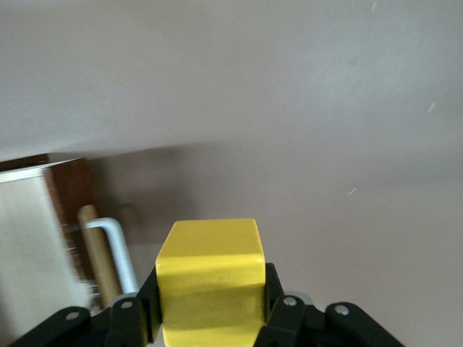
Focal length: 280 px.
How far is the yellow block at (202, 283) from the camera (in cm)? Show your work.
Real span ≈ 4.8 cm
Endpoints: (158, 283), (264, 283)
Apparent span = 264 - 158 = 106 px
Depth = focal length * real span / apparent span = 280 * 4.8 / 106 = 12.7 cm
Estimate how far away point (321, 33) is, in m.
0.411
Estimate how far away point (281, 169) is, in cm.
45.9
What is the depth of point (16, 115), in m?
0.478
